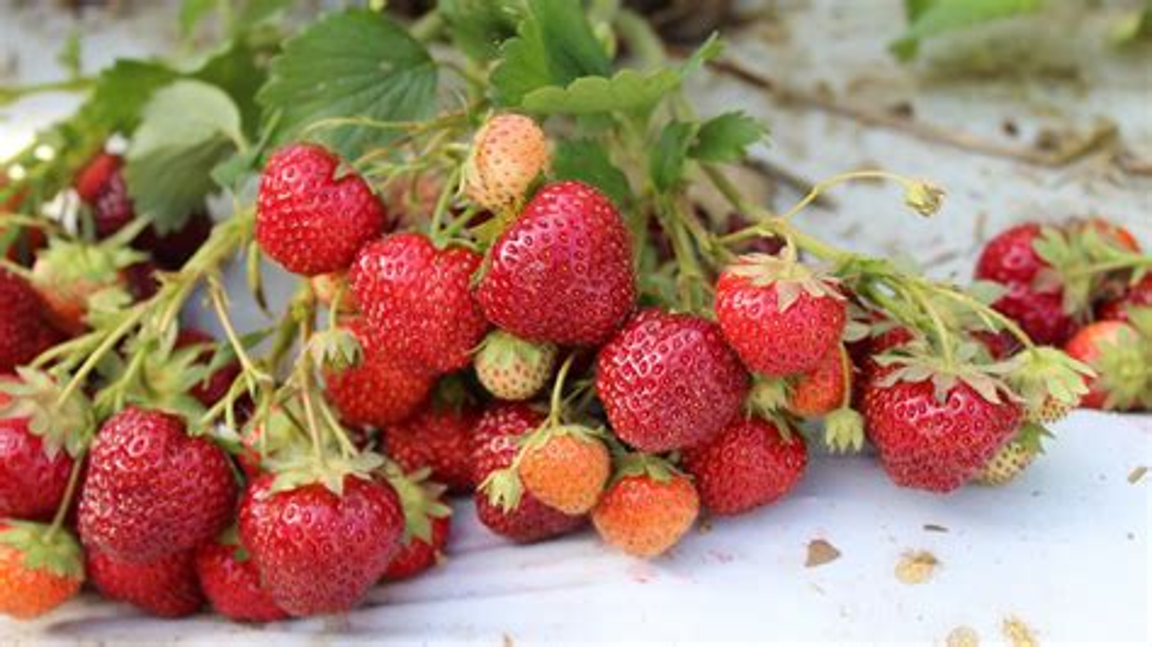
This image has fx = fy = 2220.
the unripe strawberry at column 506, row 161 tip-to-tip length: 0.9 in
width of the red strawberry at column 322, row 541: 1.4 in
the strawberry at column 562, row 268 width (real): 1.3 in
the red strawberry at column 322, row 541 depth: 19.6 in
est. length of the green calyx at column 786, row 278: 1.0 in
